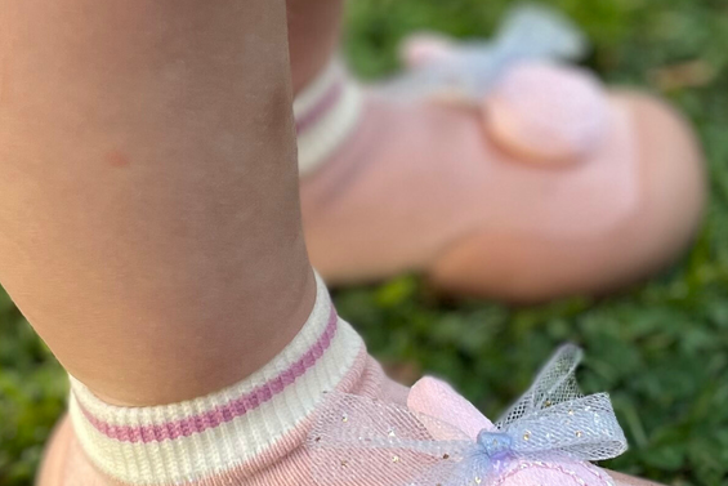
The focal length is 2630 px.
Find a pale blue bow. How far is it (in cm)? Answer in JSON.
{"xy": [458, 455], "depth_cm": 49.9}
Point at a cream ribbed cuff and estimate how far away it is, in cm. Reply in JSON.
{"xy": [218, 415], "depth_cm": 49.0}
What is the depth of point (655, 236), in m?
0.617
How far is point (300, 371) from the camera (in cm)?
49.8
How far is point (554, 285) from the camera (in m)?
0.616
